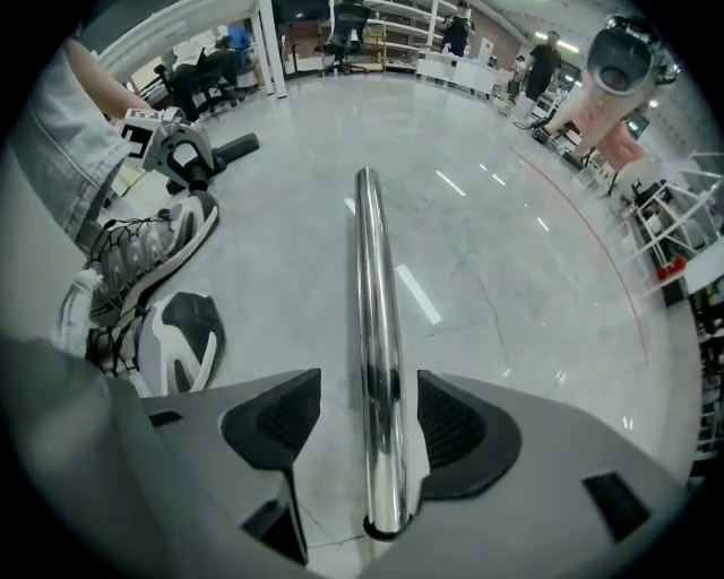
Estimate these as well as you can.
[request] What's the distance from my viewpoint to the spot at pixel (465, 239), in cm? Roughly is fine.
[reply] 19 cm
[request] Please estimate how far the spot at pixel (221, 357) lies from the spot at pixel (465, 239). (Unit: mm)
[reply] 307 mm
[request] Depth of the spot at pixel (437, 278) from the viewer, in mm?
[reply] 171 mm
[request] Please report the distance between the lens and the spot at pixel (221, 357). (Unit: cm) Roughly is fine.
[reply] 13 cm
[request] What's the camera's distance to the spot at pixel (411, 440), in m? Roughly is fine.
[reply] 0.11 m
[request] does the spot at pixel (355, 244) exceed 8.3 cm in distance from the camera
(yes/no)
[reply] Yes
